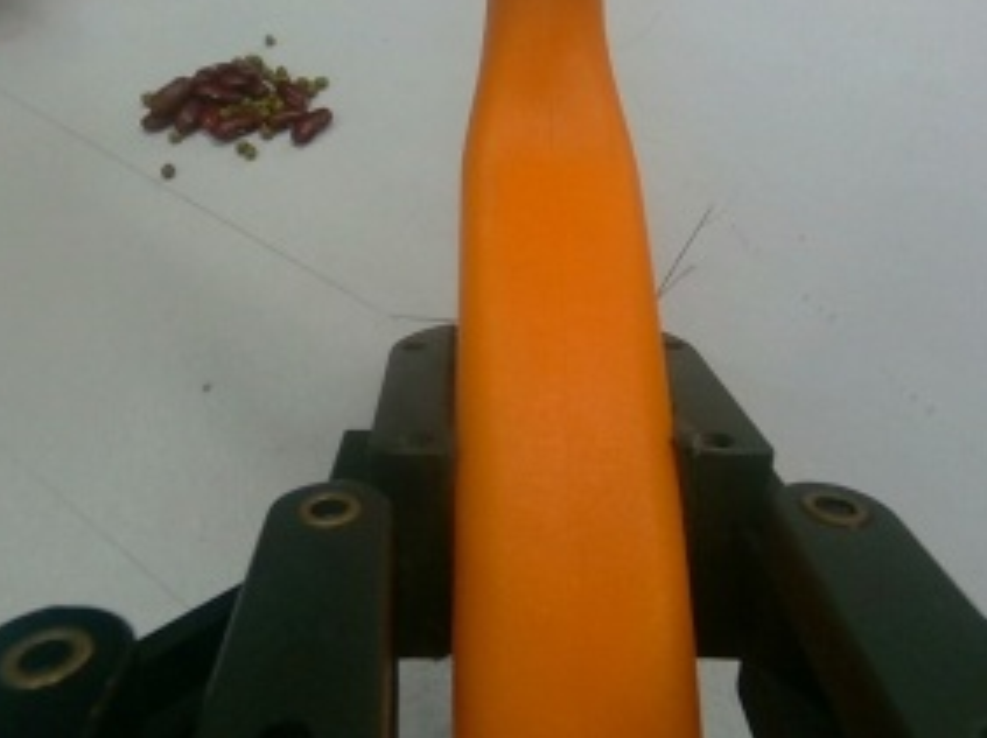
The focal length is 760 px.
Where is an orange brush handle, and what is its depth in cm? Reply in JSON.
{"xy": [575, 648], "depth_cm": 6.9}
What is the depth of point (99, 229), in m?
0.244
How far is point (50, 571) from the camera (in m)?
0.182
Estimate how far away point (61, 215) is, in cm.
24.9
